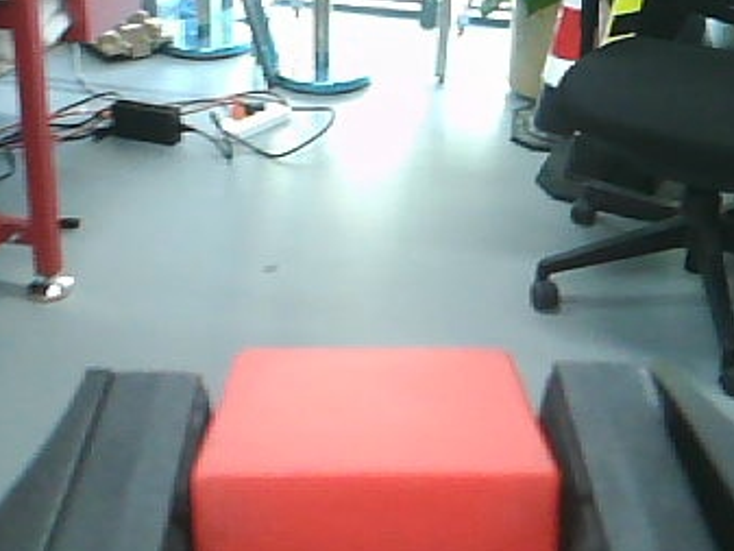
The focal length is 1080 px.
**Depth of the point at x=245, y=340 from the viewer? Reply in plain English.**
Estimated at 1.90 m.

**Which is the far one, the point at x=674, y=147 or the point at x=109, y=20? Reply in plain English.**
The point at x=109, y=20 is further away.

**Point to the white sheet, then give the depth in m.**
I can't find the white sheet in this picture.

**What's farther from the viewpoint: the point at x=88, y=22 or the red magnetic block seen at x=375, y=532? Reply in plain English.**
My answer is the point at x=88, y=22.

